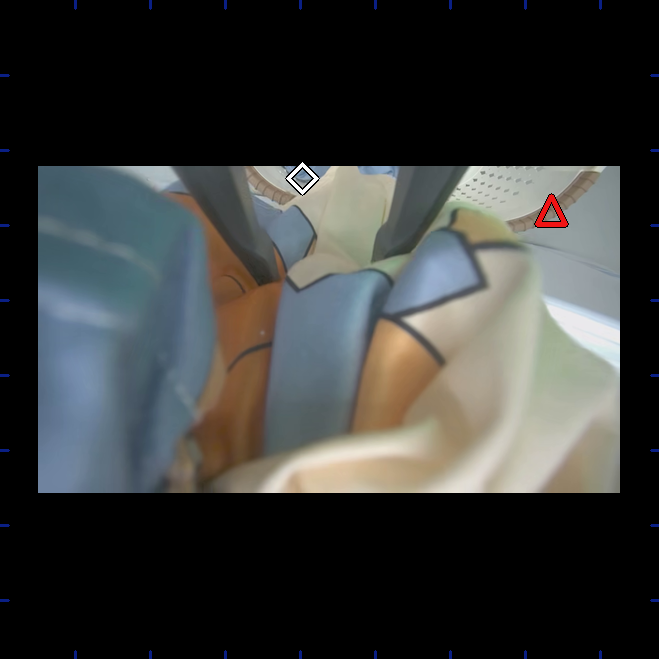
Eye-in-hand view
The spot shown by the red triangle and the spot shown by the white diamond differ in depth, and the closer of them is the spot shown by the red triangle.
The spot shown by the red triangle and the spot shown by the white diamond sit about 21 cm from each other.
